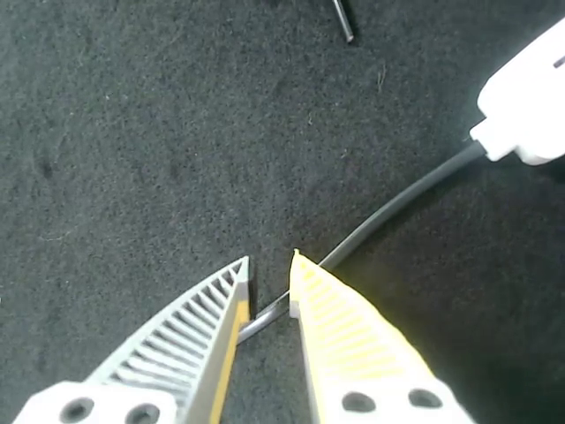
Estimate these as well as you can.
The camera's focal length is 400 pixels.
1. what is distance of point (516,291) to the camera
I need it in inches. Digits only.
4.7
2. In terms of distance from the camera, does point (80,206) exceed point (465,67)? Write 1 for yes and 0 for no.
1
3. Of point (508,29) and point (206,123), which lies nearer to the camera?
point (508,29)
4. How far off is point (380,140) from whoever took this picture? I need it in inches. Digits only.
5.3
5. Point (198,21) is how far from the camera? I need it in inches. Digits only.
6.2
